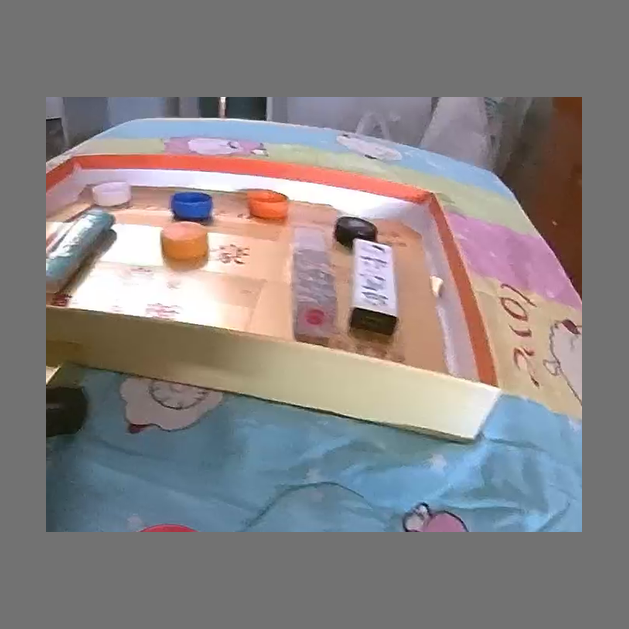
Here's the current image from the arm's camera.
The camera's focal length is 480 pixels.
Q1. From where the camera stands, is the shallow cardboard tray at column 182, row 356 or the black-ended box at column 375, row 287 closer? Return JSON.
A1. {"estimate": "shallow cardboard tray"}

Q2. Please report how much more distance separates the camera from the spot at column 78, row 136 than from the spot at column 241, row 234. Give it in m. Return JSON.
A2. {"estimate_m": 1.466}

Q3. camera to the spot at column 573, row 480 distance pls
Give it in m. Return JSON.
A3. {"estimate_m": 0.196}

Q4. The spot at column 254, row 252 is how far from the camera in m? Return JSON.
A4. {"estimate_m": 0.296}

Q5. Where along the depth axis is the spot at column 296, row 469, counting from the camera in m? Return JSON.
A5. {"estimate_m": 0.171}

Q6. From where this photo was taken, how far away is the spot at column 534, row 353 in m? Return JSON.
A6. {"estimate_m": 0.271}

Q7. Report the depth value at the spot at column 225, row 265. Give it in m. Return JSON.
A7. {"estimate_m": 0.278}

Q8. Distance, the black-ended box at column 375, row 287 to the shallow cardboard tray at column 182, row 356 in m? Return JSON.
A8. {"estimate_m": 0.118}

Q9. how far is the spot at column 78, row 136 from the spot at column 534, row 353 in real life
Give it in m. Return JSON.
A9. {"estimate_m": 2.021}

